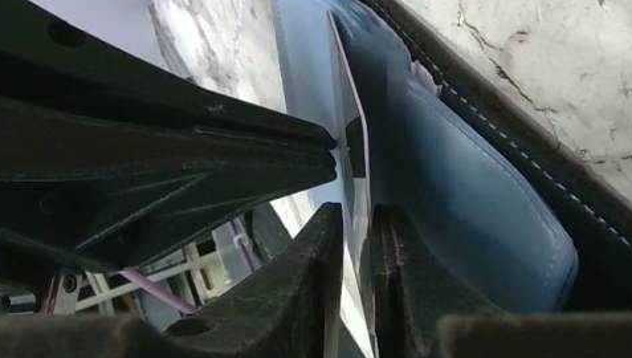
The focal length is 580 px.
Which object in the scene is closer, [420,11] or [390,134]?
[420,11]

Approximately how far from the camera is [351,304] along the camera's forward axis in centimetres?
27.1

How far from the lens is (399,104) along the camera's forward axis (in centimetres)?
13.5

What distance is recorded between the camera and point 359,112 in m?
0.150

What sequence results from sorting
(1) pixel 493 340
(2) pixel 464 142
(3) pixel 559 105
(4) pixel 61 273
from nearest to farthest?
(1) pixel 493 340 → (3) pixel 559 105 → (2) pixel 464 142 → (4) pixel 61 273

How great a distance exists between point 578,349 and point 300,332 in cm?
4.9

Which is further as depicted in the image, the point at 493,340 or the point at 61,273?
the point at 61,273

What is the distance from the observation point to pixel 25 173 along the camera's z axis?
0.141m

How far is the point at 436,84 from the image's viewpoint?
11.7 centimetres

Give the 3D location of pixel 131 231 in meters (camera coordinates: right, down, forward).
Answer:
(-0.058, 0.016, 0.193)

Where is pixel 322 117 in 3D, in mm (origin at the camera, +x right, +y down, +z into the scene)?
(3, -19, 181)

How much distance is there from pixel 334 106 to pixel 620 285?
0.100 meters

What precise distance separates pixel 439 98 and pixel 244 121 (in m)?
0.068

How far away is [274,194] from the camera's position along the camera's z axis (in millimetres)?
185

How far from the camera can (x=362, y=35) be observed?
0.143m

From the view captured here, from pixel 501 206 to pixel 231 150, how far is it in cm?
8.1

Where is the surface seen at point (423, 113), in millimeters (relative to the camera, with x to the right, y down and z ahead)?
(24, -15, 125)

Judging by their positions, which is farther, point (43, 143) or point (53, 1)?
point (53, 1)

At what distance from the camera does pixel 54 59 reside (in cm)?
15.3

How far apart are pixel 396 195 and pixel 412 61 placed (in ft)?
0.131

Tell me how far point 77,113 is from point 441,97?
101mm

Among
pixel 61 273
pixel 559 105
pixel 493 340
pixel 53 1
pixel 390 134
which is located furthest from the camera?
pixel 53 1

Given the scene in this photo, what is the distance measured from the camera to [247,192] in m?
0.182
